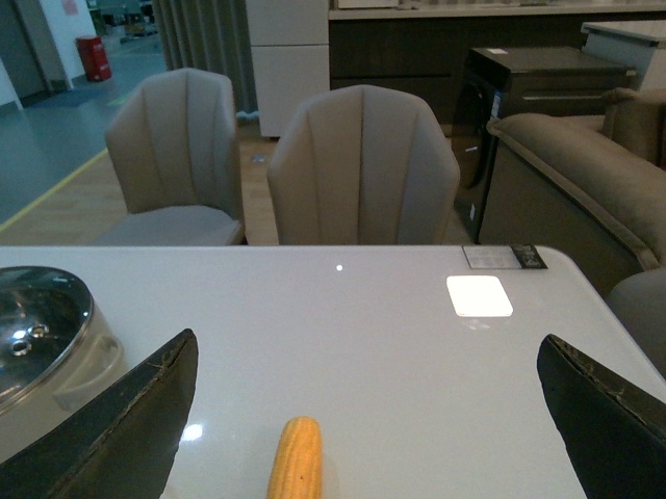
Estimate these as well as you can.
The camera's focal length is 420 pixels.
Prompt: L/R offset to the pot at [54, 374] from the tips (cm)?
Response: left 25.1

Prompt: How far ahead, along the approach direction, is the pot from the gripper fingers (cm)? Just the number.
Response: 18.0

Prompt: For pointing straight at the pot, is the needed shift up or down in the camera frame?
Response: down

